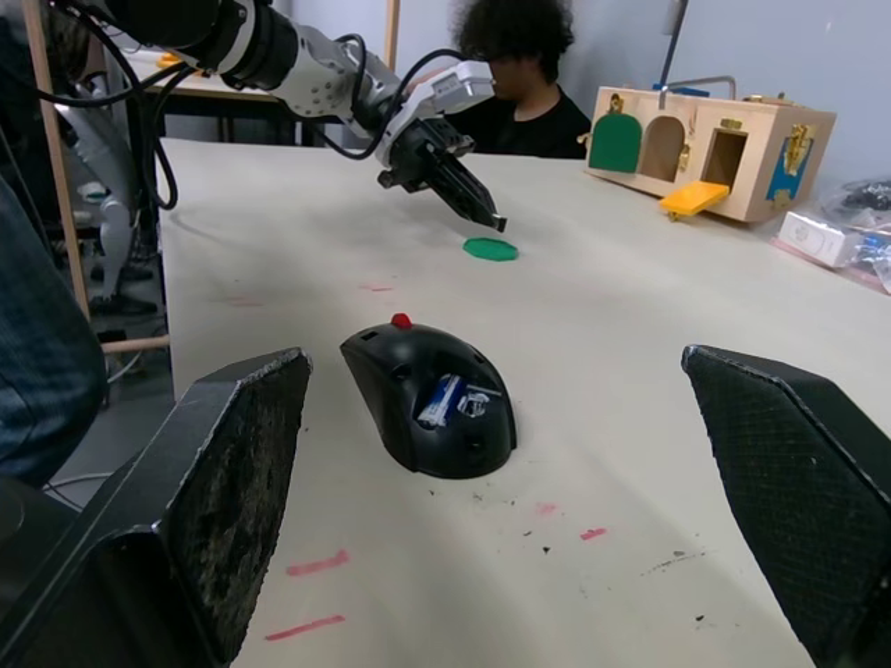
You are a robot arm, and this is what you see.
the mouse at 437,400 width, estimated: 60mm
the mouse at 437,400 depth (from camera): 235mm
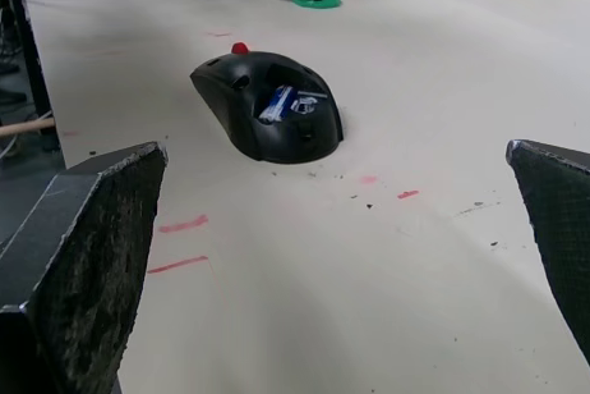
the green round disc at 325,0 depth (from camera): 485mm
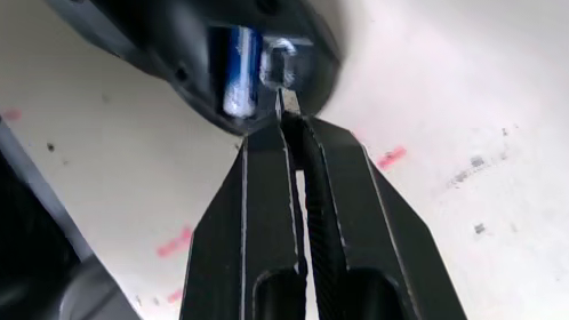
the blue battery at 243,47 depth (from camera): 163mm
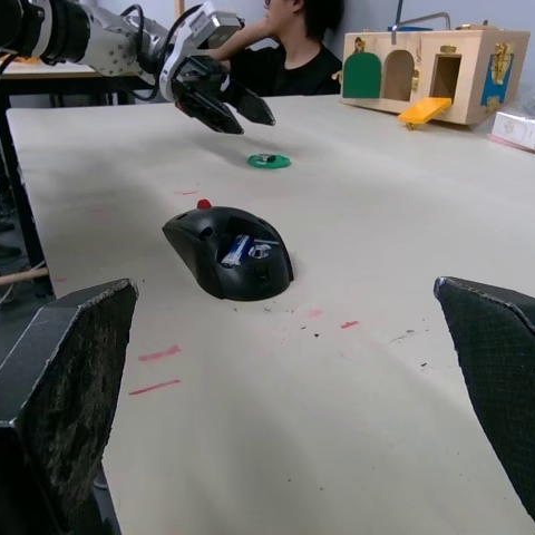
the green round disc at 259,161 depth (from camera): 494mm
